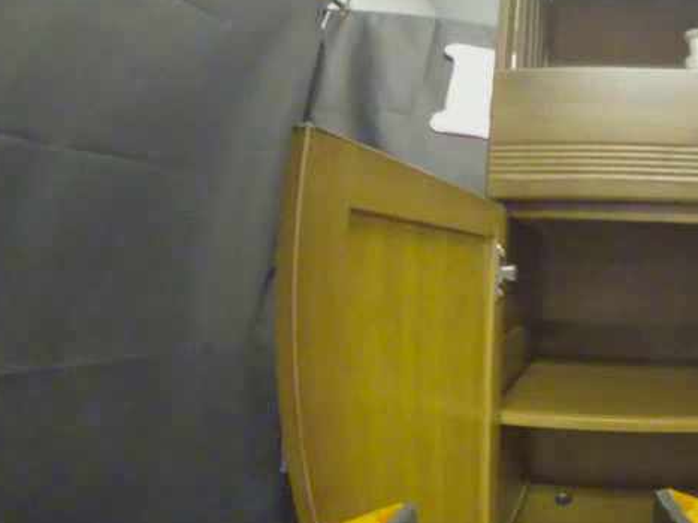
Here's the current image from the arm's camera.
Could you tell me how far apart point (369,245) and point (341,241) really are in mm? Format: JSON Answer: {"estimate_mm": 24}
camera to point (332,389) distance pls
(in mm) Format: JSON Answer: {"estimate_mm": 216}
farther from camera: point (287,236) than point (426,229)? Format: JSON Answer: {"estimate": false}
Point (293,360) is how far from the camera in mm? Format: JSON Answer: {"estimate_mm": 196}
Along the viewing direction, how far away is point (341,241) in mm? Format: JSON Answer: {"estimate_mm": 222}
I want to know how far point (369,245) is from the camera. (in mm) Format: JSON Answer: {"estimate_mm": 242}
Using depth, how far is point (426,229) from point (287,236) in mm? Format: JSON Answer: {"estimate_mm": 118}
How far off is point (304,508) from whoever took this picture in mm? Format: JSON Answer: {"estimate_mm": 192}
